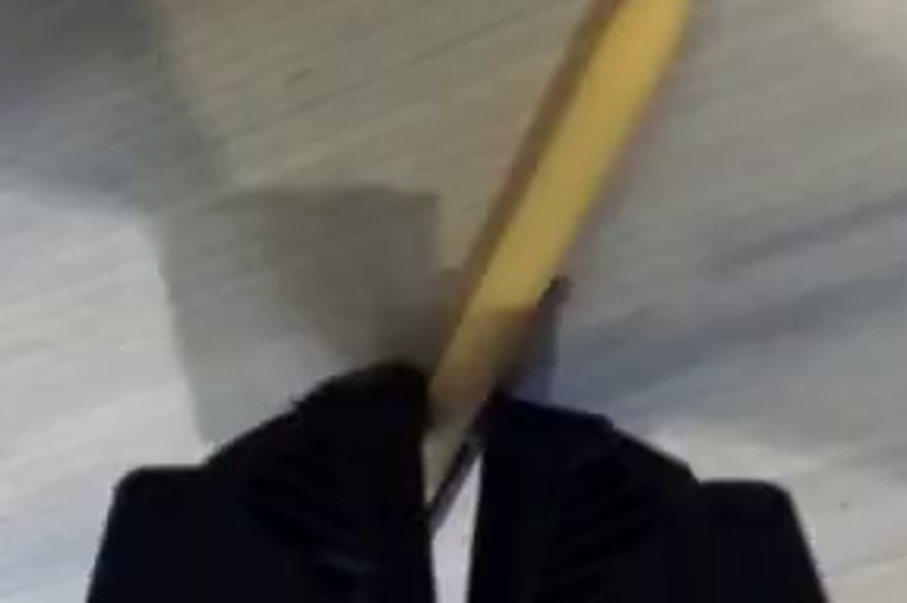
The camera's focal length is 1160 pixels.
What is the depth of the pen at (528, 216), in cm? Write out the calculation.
Physical span ≈ 1.5 cm
Endpoints: (494, 199), (576, 240)
Span in pixels = √((576 − 494)² + (240 − 199)²) = 92 px
Distance = focal length × physical span / span in pixels = 1160 × 1.5 / 92 = 18.9 cm
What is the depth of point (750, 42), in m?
0.171
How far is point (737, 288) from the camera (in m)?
0.201
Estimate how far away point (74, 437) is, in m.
0.208
